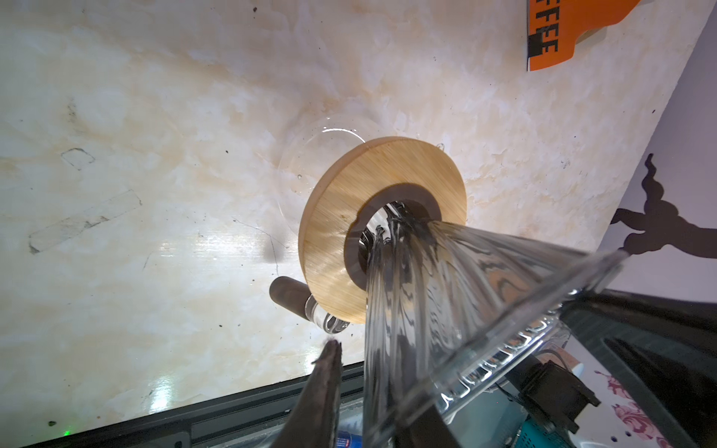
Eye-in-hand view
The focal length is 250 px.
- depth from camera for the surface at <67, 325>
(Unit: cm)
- approx. 18.8cm
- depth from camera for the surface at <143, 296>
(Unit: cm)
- approx. 20.3cm
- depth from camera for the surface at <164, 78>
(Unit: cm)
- approx. 16.5cm
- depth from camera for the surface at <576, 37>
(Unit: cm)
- approx. 24.7cm
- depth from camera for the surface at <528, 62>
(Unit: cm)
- approx. 29.2cm
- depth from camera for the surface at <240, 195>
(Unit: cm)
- approx. 20.9cm
